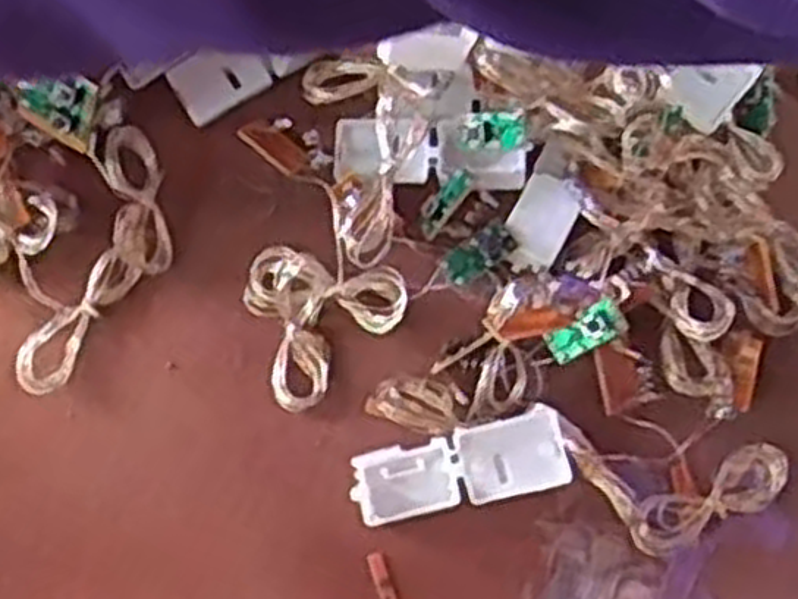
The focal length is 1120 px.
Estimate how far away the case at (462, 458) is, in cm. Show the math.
Opposite edges: (351, 501), (566, 441)
Real size ~ 6.0 cm
Size in the image = sqrt((566 - 351)**2 + (501 - 441)**2) = 223 px
Depth = focal length * real size / size in the image = 1120 * 6.0 / 223 = 30.1 cm
